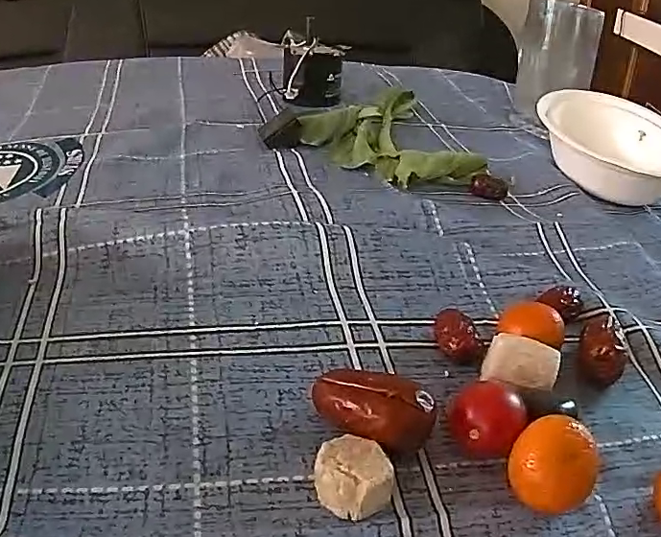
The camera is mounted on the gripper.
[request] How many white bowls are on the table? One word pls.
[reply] One
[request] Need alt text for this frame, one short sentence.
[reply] Assorted produce, a sausage and a white bowl on a blue plaid tablecloth.
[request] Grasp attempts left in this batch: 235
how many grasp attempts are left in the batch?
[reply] There are 235 grasp attempts left.
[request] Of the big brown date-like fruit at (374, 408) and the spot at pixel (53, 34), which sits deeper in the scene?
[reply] the spot at pixel (53, 34)
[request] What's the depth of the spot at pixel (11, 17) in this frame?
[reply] 46.8 in
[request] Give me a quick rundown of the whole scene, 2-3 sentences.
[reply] A table is covered with a blue cloth patterned with white lines. Round orange fruits, a red tomato-like item, wrinkled dark red fruits, pale chunks and a brown sausage-like item are grouped toward the lower right. Farther back are green leaves, a black cylindrical object, a white bowl and a clear container.
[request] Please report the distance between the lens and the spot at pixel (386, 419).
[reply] 8.0 in
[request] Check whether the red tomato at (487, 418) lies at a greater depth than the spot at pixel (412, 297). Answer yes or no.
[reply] no
